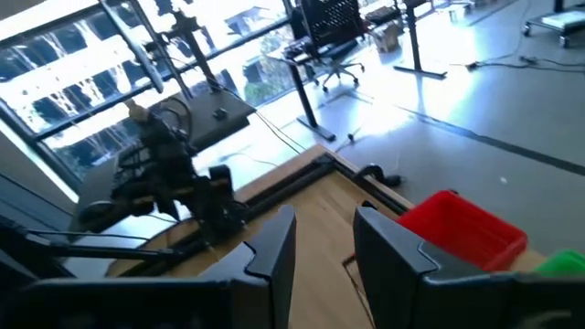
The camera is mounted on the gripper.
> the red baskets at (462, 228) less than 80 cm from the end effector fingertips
Yep.
